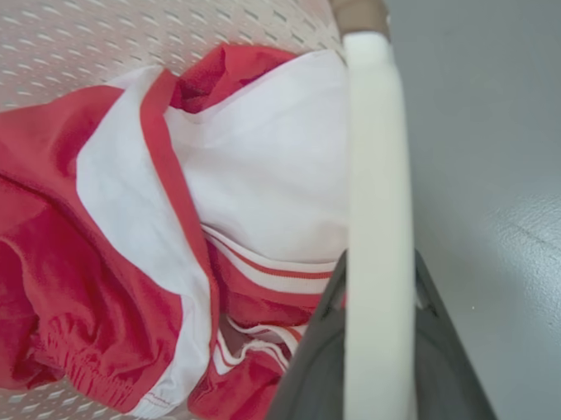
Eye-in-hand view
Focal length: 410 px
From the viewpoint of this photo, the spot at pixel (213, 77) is 19.9 cm away.
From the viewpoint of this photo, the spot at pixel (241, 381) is 18.5 cm away.
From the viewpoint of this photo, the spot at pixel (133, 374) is 19.4 cm away.
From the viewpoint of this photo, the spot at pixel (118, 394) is 19.3 cm away.
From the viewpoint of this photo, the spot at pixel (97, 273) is 20.4 cm away.
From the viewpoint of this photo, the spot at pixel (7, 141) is 20.9 cm away.
